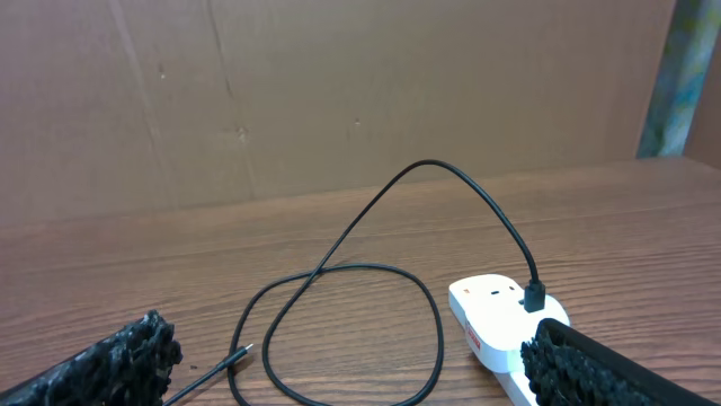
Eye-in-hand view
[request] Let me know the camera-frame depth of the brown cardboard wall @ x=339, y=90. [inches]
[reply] It's roughly 22.7 inches from the lens.
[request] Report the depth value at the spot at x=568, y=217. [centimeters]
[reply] Close to 48.1 centimeters.
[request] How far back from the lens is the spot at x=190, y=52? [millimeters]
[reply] Somewhere near 550 millimeters.
